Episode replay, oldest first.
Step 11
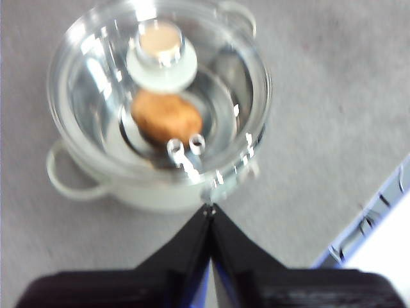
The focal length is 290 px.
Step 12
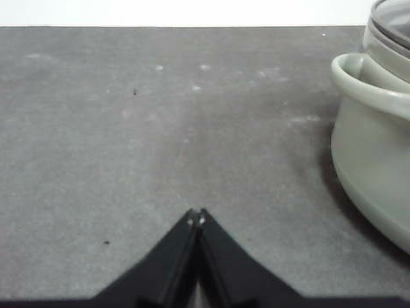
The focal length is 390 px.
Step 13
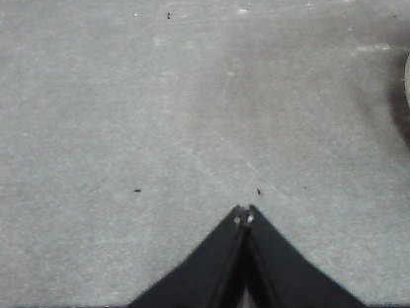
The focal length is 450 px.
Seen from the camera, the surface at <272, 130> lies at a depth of 0.309 meters.
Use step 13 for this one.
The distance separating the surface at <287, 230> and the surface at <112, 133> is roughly 0.139 meters.
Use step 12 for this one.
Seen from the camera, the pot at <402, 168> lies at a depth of 0.233 meters.
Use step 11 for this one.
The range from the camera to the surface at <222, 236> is 0.098 meters.
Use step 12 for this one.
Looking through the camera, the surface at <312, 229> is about 0.294 meters away.
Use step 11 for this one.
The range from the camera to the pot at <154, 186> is 0.281 meters.
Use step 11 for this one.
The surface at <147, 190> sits 0.286 meters from the camera.
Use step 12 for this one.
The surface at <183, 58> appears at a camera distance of 0.581 meters.
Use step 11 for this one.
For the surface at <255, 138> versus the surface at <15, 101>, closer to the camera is the surface at <255, 138>.
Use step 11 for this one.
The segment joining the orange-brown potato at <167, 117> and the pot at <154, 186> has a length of 0.106 meters.
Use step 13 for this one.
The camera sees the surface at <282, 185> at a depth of 0.269 meters.
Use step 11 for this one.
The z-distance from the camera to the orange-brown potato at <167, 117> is 0.355 meters.
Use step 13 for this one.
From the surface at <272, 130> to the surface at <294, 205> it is 0.070 meters.
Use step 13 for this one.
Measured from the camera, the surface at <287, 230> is 0.244 meters away.
